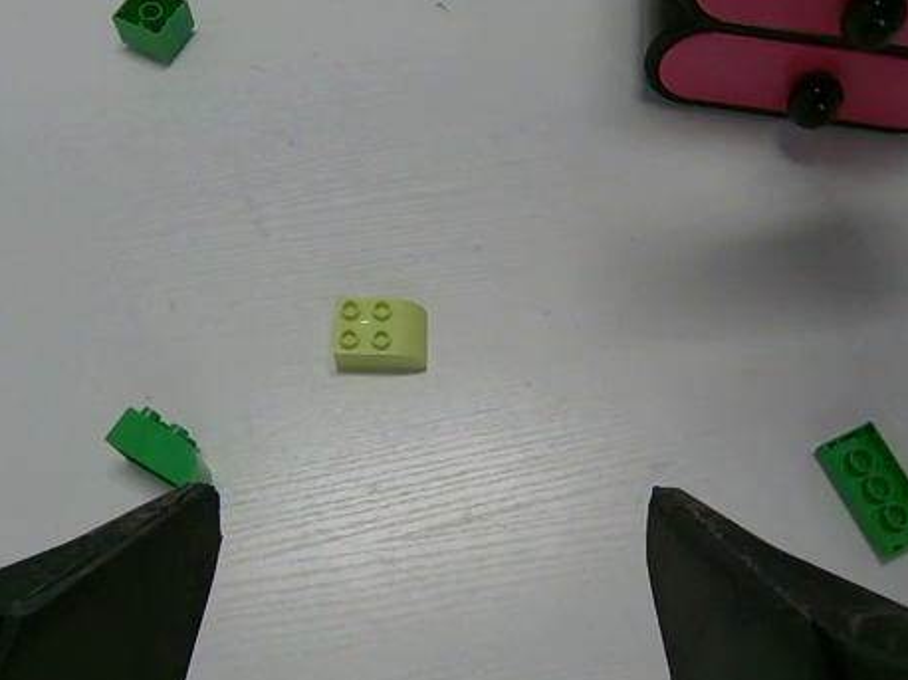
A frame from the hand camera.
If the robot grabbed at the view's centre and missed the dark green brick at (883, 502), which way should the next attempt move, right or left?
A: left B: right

B

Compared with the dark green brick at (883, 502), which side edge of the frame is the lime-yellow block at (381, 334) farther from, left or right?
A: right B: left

A

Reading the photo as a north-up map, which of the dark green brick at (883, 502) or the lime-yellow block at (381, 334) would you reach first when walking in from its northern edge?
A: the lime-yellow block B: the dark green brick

A

